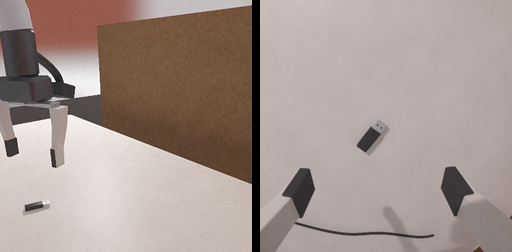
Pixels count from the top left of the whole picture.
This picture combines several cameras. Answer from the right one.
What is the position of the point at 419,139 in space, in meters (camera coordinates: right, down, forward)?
(0.041, 0.017, 0.199)

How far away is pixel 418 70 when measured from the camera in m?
0.171

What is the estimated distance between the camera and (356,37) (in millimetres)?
155

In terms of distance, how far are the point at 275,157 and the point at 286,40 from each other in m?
0.160

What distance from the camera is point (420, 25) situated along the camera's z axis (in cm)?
15.4

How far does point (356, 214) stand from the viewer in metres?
0.238

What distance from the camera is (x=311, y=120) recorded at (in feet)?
0.598

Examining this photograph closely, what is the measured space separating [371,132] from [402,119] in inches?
1.51

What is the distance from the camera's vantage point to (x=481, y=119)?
0.196m

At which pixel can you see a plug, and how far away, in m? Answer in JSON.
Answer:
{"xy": [371, 135], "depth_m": 0.185}

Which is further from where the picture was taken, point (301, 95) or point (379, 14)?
point (301, 95)

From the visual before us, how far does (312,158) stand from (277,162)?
0.204 ft

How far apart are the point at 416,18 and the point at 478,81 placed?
0.354 feet

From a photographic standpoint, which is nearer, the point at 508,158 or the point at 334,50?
the point at 334,50

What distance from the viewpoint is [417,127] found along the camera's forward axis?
19.3 cm

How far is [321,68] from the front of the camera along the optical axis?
163 mm

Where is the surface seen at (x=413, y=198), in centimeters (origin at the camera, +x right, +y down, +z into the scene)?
(4.4, 11.1, 23.2)

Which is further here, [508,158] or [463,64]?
[508,158]
